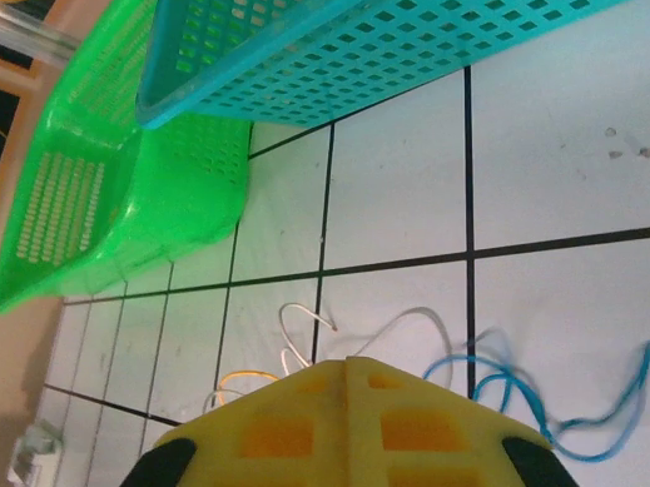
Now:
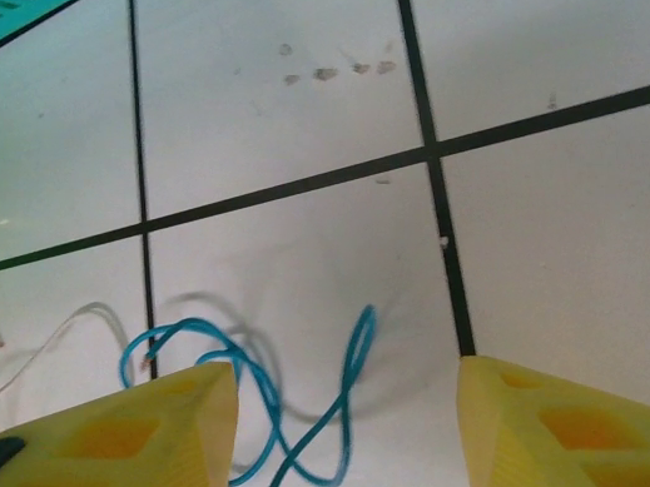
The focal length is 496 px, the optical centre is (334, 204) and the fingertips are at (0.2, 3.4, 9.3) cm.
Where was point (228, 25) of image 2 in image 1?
[556, 110]
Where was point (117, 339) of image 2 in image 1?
[441, 336]
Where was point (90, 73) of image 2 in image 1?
[427, 138]
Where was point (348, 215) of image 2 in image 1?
out of view
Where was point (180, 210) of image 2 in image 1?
[506, 245]
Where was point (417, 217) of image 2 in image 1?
out of view
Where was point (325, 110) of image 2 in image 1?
[647, 180]
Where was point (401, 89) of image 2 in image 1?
out of view
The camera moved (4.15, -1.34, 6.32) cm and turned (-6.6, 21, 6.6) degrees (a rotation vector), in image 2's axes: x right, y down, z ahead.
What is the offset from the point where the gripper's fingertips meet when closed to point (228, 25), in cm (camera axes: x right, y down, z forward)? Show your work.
Same point in image 1: (556, 110)
Lens distortion: small
Without the rotation = (556, 110) rotated by (6.6, -21, -6.6) degrees = (350, 46)
Shift in x = 350 - 228 = 122 px
Pixels from centre = 350 - 334 = 16 px
Depth = (focal length * move right - pixels from centre * move ahead) / shift = (496 * 4.15 - 16 * 6.32) / 122 = (2058.4 - 101.12) / 122 = 1957.28 / 122 = 16.0 cm
Right of the camera = (x - centre x) * depth / focal length = (228 - 334) * 16.0 / 496 = -3.4 cm
Down from the camera = (y - centre y) * depth / focal length = (25 - 204) * 16.0 / 496 = -5.8 cm
Offset = (right, down, depth) - fingertips = (-3.4, -5.8, 16.0) - (0.2, 3.4, 9.3) = (-3.6, -9.2, 6.7) cm
If I closed now, would that point be between the fingertips? no
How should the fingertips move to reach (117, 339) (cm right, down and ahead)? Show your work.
Same point in image 1: (441, 336)
Lens distortion: small
Without the rotation = (441, 336) rotated by (6.6, -21, -6.6) degrees = (268, 272)
Shift in x = 268 - 117 = 151 px
Pixels from centre = 268 - 334 = -66 px
Depth = (focal length * move right - pixels from centre * move ahead) / shift = (496 * 4.15 - (-66) * 6.32) / 151 = (2058.4 - (-417.12)) / 151 = 2475.52 / 151 = 16.4 cm
Right of the camera = (x - centre x) * depth / focal length = (117 - 334) * 16.4 / 496 = -7.2 cm
Down from the camera = (y - centre y) * depth / focal length = (339 - 204) * 16.4 / 496 = 4.5 cm
Offset = (right, down, depth) - fingertips = (-7.2, 4.5, 16.4) - (0.2, 3.4, 9.3) = (-7.4, 1.1, 7.1) cm
If I closed now, would that point be between the fingertips? no
